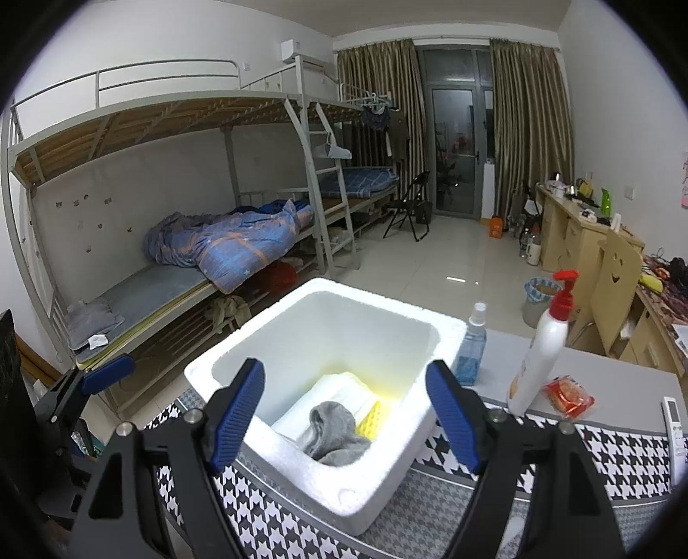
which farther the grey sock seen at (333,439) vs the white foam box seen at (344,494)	grey sock
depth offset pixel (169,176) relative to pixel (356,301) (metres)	1.45
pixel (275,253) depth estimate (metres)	1.46
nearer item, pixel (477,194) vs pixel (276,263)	pixel (276,263)
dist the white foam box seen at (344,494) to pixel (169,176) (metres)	2.43
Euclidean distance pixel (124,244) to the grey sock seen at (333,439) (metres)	2.19
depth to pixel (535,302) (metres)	1.33
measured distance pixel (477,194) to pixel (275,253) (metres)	3.10
